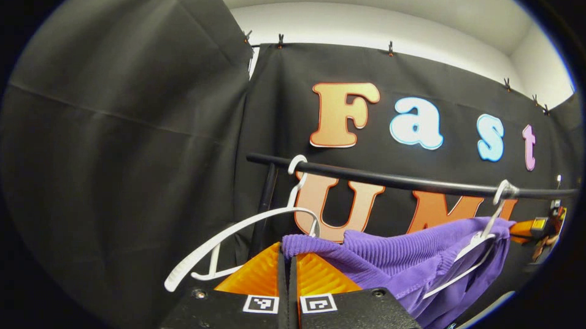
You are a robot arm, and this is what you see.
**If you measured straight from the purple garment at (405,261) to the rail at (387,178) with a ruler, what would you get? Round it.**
Best guess: 12 cm.

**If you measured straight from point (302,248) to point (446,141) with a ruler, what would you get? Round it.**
Best guess: 76 cm.

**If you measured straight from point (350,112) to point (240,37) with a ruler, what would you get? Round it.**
Best guess: 64 cm.

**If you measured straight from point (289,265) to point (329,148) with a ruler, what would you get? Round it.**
Best guess: 61 cm.

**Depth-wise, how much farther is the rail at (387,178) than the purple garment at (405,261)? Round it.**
7 cm.

